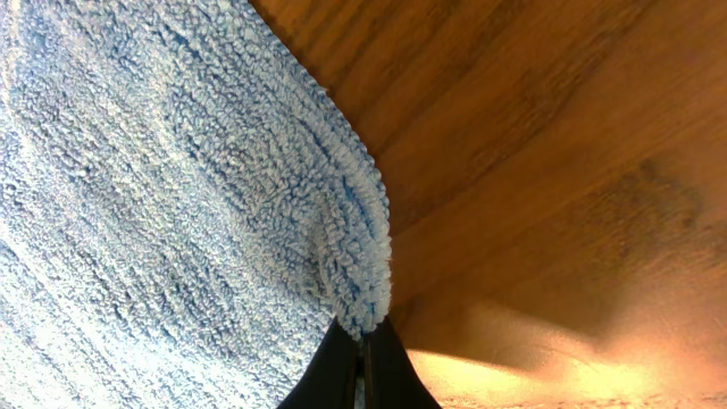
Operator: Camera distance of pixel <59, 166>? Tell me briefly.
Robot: Pixel <59, 166> appears at a camera distance of 11.1 centimeters.
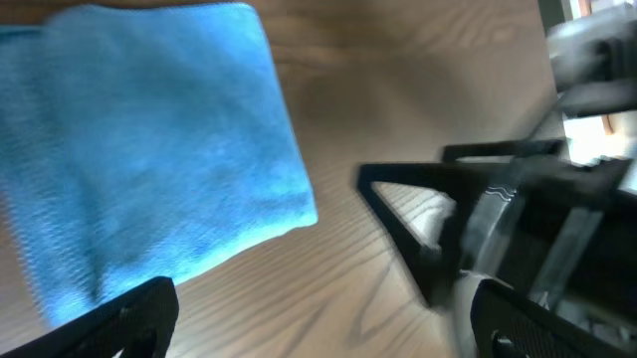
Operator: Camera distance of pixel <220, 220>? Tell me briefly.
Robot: Pixel <220, 220> appears at a camera distance of 17.9 centimeters.
